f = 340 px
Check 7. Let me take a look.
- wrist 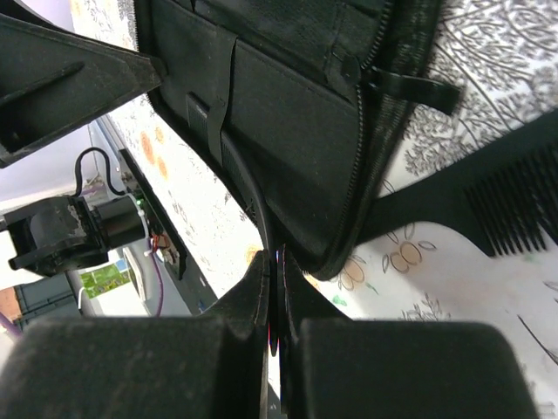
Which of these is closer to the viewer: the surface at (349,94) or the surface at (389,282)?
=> the surface at (349,94)
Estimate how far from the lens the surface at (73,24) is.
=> 47.4 cm
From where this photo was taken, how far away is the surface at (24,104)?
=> 15.8 cm
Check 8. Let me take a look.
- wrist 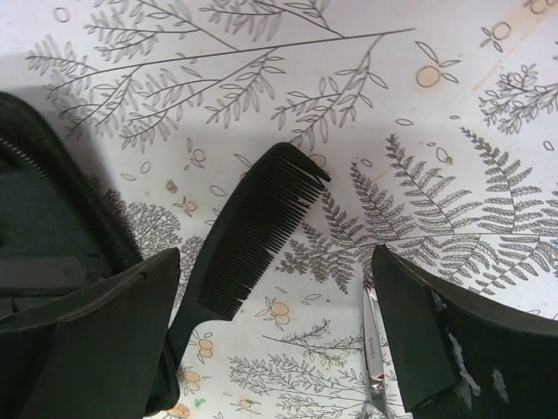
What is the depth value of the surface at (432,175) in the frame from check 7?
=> 11.5 cm
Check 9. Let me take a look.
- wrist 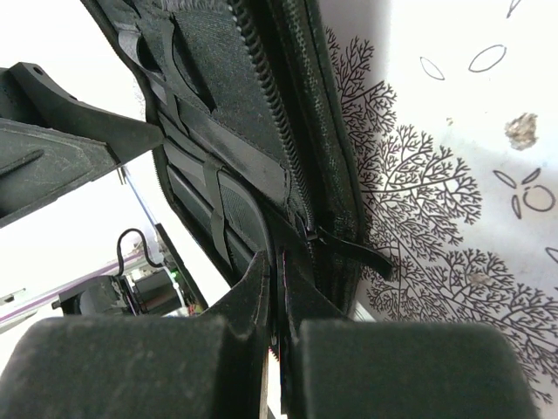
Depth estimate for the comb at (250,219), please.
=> 16.8 cm
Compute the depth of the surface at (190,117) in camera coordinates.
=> 19.1 cm
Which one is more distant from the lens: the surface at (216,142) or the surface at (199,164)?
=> the surface at (199,164)
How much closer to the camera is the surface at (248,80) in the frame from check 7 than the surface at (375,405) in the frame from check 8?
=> 4.7 cm
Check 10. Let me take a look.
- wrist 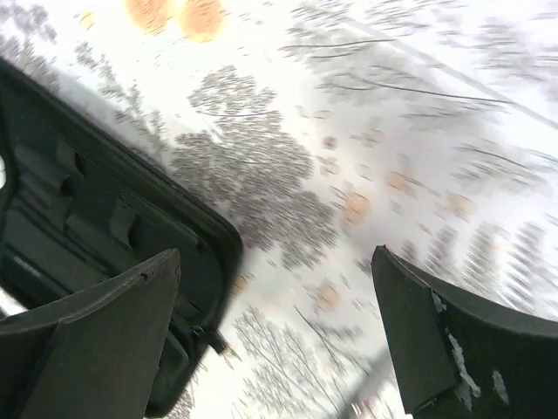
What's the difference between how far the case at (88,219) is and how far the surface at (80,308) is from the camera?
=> 17.1 cm
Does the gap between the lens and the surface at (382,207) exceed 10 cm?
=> yes
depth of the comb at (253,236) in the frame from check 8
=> 17.7 cm
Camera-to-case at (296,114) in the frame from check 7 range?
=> 15.1 cm
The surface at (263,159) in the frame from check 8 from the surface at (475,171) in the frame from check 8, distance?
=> 9.2 cm
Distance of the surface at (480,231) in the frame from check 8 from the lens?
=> 15.7 cm
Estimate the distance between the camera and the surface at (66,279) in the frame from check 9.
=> 76.6 cm
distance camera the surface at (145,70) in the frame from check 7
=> 17.2 cm
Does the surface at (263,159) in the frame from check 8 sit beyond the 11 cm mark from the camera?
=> yes
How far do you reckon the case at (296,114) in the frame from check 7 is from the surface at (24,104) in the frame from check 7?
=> 12.7 cm
